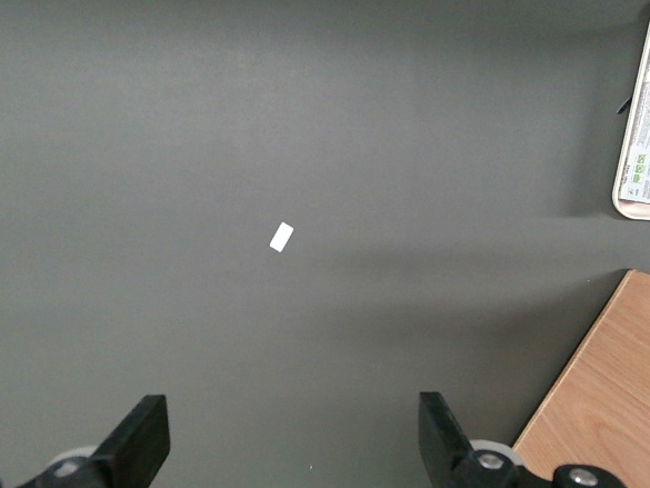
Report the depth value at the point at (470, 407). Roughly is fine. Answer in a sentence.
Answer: The point at (470, 407) is at a depth of 637 mm.
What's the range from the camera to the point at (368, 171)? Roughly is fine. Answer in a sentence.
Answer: In camera coordinates, the point at (368, 171) has a depth of 544 mm.
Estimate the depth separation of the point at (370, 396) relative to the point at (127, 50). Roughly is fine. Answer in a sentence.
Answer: Along the optical axis, the point at (370, 396) is offset behind the point at (127, 50) by 116 mm.
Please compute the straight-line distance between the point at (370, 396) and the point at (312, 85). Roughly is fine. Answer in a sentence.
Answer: The 3D distance between the point at (370, 396) and the point at (312, 85) comes to 432 mm.
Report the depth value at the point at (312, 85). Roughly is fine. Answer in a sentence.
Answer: The estimated depth of the point at (312, 85) from the camera is 519 mm.
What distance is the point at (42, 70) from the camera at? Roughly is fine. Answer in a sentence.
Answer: In camera coordinates, the point at (42, 70) has a depth of 510 mm.
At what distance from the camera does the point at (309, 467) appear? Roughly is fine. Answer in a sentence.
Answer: The z-distance from the camera to the point at (309, 467) is 653 mm.
